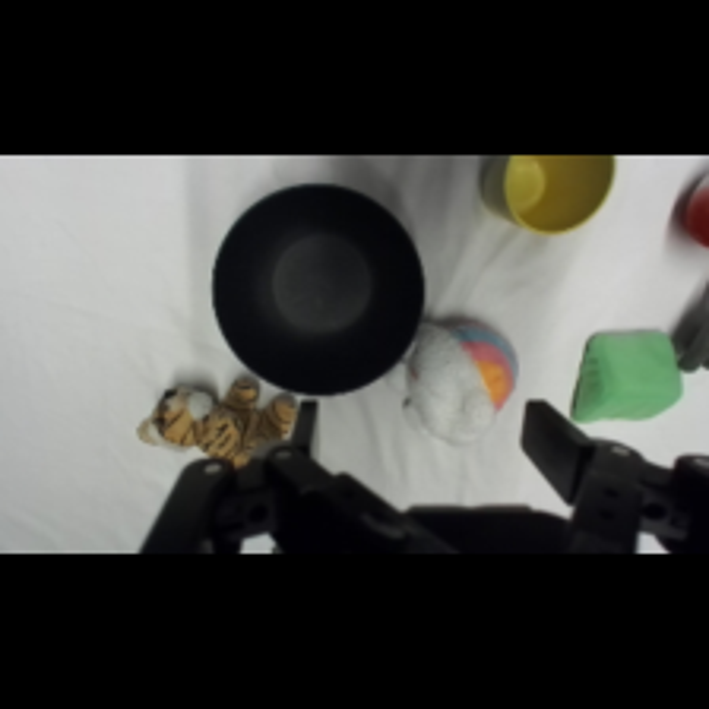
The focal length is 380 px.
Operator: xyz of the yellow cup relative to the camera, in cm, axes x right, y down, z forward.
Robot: (17.1, -14.6, 33.8)
